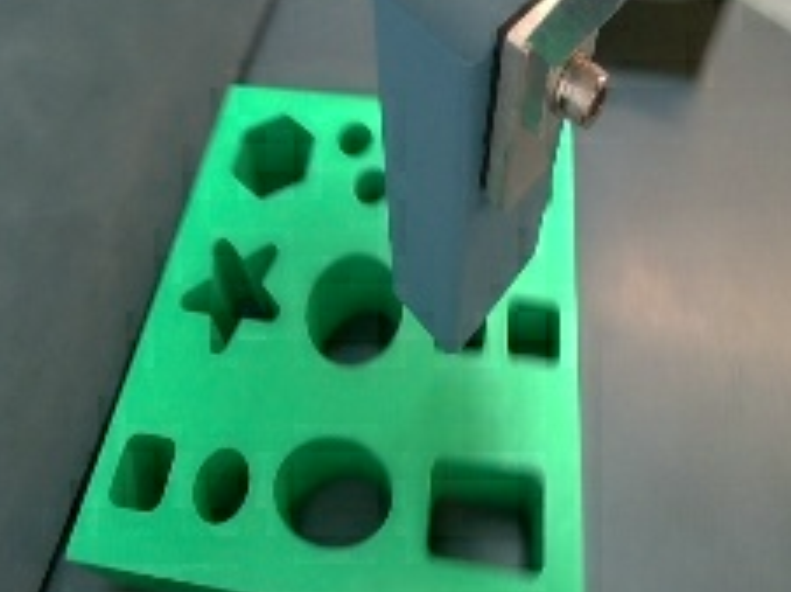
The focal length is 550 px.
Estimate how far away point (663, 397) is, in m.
0.322
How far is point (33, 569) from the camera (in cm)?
28.1
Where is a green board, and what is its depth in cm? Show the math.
Position in the image: (285, 436)
Edge pixels: (150, 325), (577, 400)
Apparent size = √((577 - 150)² + (400 - 325)²) = 434 px
True size ≈ 22.8 cm
Depth = focal length · true size / apparent size = 550 · 22.8 / 434 = 28.9 cm
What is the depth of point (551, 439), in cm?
26.4
